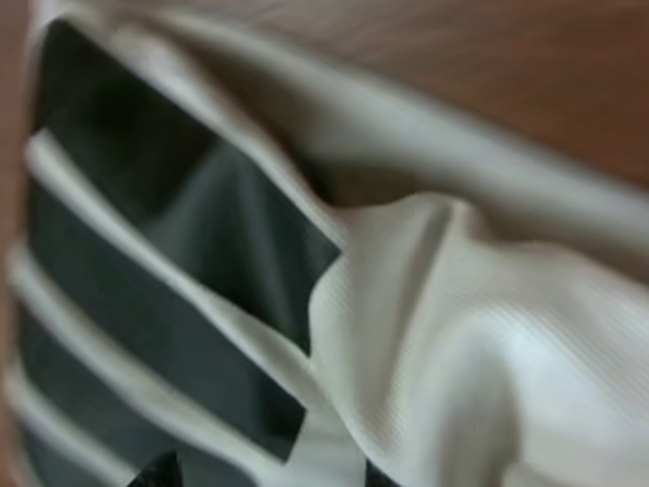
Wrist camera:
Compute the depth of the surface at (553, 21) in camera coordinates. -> From the look of it, the surface at (553, 21) is 9.6 centimeters from the camera.
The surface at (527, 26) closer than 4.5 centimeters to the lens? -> no
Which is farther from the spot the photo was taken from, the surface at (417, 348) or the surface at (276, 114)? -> Of the surface at (417, 348) and the surface at (276, 114), the one farther from the camera is the surface at (276, 114).
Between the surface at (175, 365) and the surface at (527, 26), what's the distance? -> The surface at (175, 365) and the surface at (527, 26) are 9.4 centimeters apart.
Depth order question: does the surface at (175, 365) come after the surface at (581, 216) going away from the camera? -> yes
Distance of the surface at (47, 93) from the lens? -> From the lens, the surface at (47, 93) is about 13.0 centimeters away.
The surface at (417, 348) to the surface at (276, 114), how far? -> The distance of the surface at (417, 348) from the surface at (276, 114) is about 5.8 centimeters.
